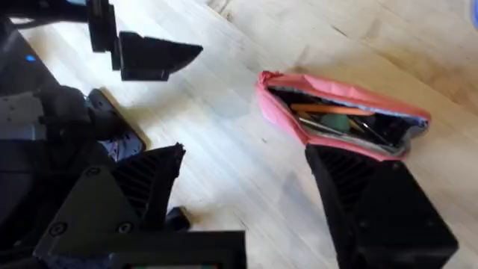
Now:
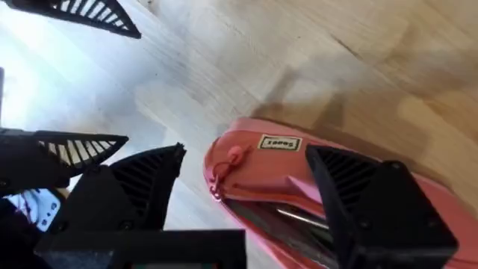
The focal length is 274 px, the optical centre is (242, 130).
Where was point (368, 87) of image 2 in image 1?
[354, 52]
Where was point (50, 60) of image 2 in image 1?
hidden
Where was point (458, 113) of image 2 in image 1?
[408, 62]
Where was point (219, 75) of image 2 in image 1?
[265, 52]
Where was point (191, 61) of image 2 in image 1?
[248, 46]
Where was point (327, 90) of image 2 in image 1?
[330, 56]
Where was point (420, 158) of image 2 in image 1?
[389, 91]
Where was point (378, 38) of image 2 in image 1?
[358, 26]
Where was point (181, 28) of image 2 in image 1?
[245, 28]
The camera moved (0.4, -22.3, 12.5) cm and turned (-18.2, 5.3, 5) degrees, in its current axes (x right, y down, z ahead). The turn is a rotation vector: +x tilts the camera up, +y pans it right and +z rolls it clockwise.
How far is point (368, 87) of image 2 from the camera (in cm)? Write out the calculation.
In image 1: (354, 52)
Lens distortion: small
Without the rotation = (354, 52) rotated by (18.2, -5.3, -5) degrees = (329, -61)
Parallax in y = -61 - 87 = -148 px
Pixels from centre = -61 - 130 = -191 px
Depth = (focal length * move down - pixels from centre * move ahead) / parallax = (274 * (-22.3) - (-191) * 12.5) / (-148) = (-6110.2 - (-2387.5)) / (-148) = -3722.7 / (-148) = 25.2 cm
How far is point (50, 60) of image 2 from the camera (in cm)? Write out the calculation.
In image 1: hidden, so can't triangulate
Estimated depth ≈ 34.5 cm
